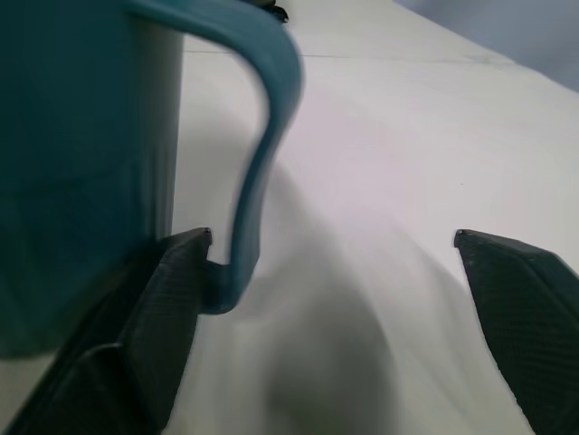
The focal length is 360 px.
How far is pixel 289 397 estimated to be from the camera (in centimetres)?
9.6

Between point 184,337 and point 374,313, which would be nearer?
point 184,337

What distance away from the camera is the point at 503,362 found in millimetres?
76

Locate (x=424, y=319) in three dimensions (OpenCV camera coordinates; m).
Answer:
(0.048, 0.035, 0.121)

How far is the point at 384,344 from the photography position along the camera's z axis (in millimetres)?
112

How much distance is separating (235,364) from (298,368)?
0.018 m

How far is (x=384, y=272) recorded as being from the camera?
13.5 cm

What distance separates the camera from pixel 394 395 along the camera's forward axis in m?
0.100

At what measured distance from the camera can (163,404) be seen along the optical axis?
6.6cm

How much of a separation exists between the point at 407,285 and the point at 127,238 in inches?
3.88

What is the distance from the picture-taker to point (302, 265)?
130 millimetres

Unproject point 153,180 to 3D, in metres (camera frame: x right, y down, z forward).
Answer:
(-0.027, -0.008, 0.074)

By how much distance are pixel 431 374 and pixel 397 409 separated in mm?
16

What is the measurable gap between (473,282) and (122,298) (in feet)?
0.271

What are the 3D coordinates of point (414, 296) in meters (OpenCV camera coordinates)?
(0.047, 0.028, 0.128)

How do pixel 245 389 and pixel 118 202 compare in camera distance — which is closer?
pixel 118 202

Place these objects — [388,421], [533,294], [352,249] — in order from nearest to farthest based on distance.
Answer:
[533,294] → [388,421] → [352,249]

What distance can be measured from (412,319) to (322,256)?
0.038m

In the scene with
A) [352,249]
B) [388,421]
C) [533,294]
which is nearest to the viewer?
[533,294]

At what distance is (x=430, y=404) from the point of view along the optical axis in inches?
3.89

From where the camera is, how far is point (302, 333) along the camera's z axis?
0.110m
